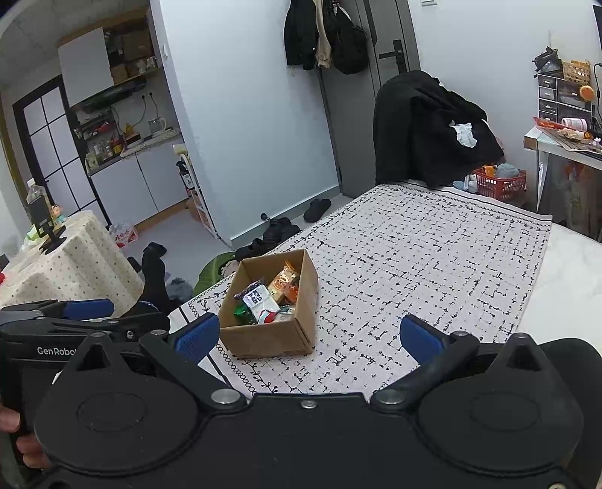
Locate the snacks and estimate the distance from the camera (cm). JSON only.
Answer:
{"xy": [269, 297], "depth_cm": 53.0}

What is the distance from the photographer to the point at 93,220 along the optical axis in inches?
27.75

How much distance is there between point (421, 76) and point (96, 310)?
119.1cm

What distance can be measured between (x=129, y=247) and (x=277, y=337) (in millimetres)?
2312

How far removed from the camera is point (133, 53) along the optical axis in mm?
1829

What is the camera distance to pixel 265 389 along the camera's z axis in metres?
0.419

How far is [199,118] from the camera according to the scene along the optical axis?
1331 millimetres

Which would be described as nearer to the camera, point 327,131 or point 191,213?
point 327,131

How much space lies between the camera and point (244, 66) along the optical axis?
1343 millimetres

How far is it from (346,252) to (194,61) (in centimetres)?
132.5

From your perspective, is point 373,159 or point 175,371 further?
point 373,159

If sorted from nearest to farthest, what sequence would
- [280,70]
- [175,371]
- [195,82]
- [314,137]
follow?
[175,371] → [195,82] → [280,70] → [314,137]

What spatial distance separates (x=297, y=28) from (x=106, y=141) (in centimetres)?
219.1

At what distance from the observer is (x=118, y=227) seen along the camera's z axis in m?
2.147

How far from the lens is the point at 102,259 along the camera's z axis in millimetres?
686

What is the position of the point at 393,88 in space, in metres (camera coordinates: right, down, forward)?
(0.293, -0.554, 0.823)

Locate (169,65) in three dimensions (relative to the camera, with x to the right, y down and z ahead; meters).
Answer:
(-0.770, -1.010, 1.162)

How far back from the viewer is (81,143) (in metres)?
2.026

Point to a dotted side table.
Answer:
[57,263]
